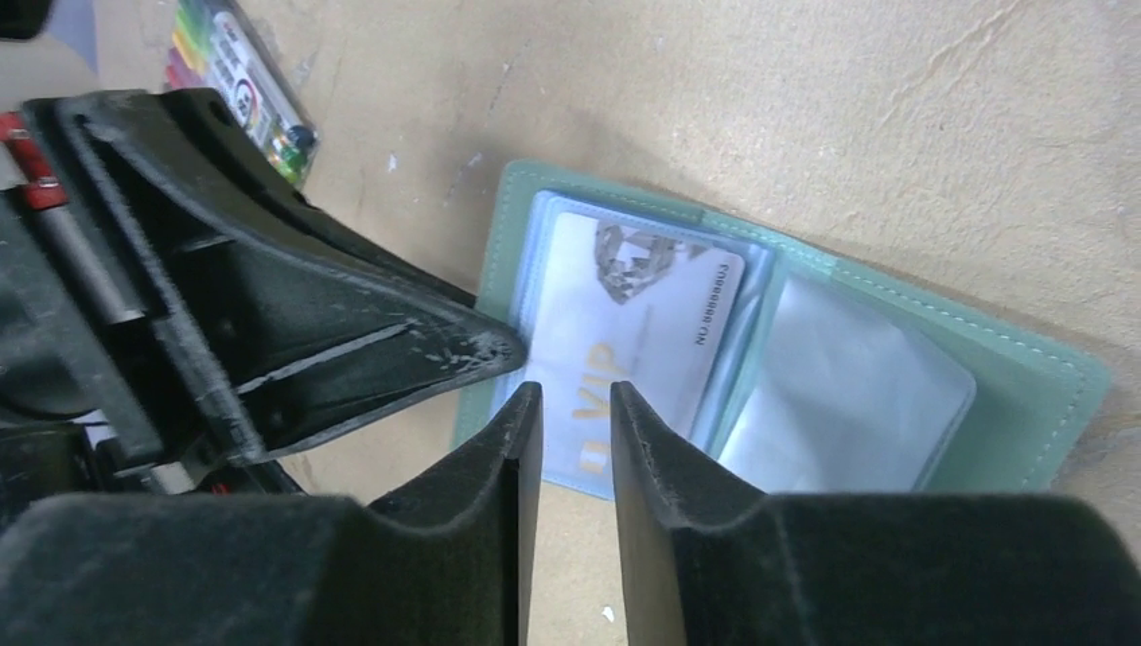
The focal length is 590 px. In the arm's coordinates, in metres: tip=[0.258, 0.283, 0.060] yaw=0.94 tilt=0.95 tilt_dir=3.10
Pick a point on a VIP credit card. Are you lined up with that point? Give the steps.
VIP credit card: pixel (639, 288)
Spot straight below the gripper: (643, 370)
Error right in the image ≈ 0.002 m
Error up in the image ≈ 0.025 m
Image right, in the arm's axes = (cos(yaw), sin(yaw)) = (cos(0.94), sin(0.94)) = (0.590, 0.808)
Image up, in the arm's axes = (-sin(yaw), cos(yaw)) = (-0.808, 0.590)
Move = error right * image right + error up * image up = 0.002 * (0.590, 0.808) + 0.025 * (-0.808, 0.590) = (-0.019, 0.016) m
New position = tip + move = (0.258, 0.283) + (-0.019, 0.016) = (0.239, 0.299) m
Distance to move = sqrt((-0.019)^2 + 0.016^2) = 0.025 m
Lined up (within 0.02 m)? 0.025 >= 0.02, so no
